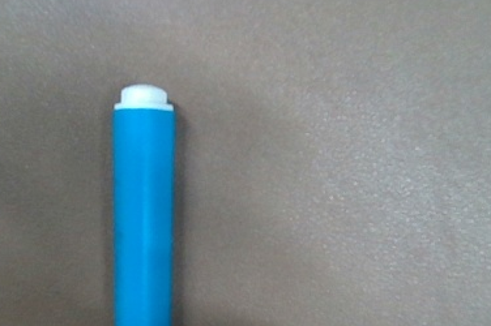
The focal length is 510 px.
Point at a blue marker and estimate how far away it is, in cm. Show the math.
Pixel: (144, 115)
Edges: (115, 310), (170, 310)
Span in pixels = 170 − 115 = 55 px
Actual span ≈ 1.4 cm
Depth = focal length × actual span ÷ span in pixels = 510 × 1.4 ÷ 55 = 13.0 cm
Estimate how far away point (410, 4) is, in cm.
12.7
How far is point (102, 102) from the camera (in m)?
0.14
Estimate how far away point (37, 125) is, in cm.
13.8
